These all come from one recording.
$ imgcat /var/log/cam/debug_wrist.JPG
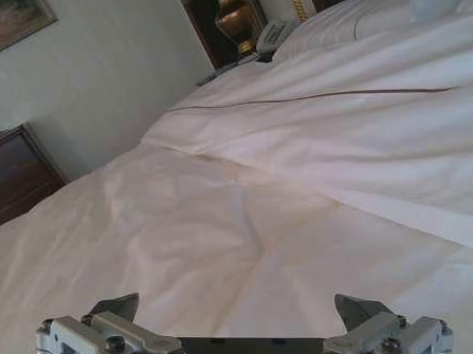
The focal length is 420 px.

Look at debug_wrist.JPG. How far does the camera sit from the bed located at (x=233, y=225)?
0.62 meters.
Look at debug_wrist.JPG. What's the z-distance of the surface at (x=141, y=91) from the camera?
3.32 meters.
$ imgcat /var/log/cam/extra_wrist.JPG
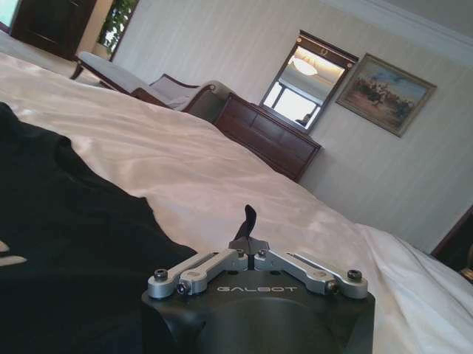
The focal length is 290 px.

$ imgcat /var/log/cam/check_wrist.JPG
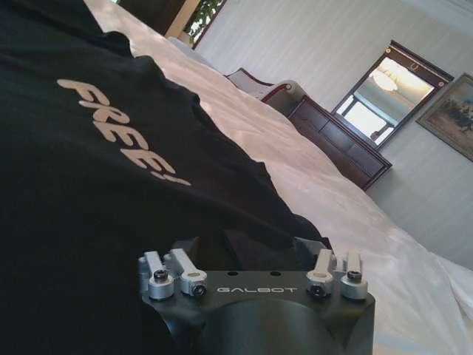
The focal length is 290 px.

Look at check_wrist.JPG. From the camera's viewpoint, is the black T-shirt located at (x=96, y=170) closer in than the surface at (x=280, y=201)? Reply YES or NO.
YES.
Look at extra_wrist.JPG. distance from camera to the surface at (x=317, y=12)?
3.15 meters.
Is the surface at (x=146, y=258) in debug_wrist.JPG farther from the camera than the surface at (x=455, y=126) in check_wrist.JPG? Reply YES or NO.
NO.
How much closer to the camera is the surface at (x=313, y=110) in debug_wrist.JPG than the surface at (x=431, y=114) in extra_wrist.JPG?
2.24 meters.
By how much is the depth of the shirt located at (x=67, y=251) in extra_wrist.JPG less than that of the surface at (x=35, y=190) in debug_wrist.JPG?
2.41 meters.
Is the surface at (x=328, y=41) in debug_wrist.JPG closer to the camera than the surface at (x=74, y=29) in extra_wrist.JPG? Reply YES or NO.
YES.
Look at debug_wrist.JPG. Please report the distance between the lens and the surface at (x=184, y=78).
3.44 meters.
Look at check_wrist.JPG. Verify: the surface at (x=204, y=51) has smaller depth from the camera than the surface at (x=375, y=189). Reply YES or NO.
NO.
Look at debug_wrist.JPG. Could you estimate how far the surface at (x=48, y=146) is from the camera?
3.11 meters.
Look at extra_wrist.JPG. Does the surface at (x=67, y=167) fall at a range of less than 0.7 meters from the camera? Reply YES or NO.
YES.
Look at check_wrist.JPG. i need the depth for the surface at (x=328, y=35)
3.35 meters.
